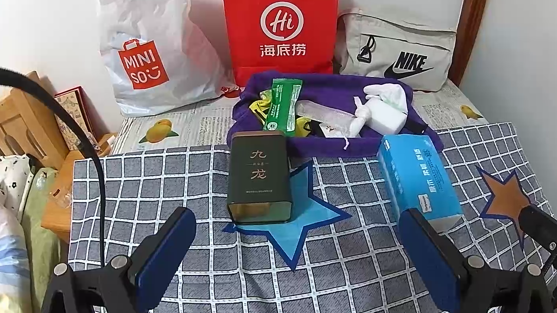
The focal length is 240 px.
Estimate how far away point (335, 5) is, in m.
0.43
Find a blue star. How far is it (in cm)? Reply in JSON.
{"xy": [301, 230], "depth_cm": 31.7}
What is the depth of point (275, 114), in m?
0.41
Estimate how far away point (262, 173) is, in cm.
30.4
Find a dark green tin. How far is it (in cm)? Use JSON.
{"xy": [260, 178], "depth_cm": 29.8}
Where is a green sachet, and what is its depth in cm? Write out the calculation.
Position in the image: (283, 105)
Edge pixels: (270, 102), (295, 107)
Apparent size = √((295 − 270)² + (107 − 102)²) = 25 px
Physical size ≈ 4.6 cm
Distance = focal length × physical size / apparent size = 240 × 4.6 / 25 = 44.2 cm
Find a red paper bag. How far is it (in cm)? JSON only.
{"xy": [281, 20], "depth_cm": 44.6}
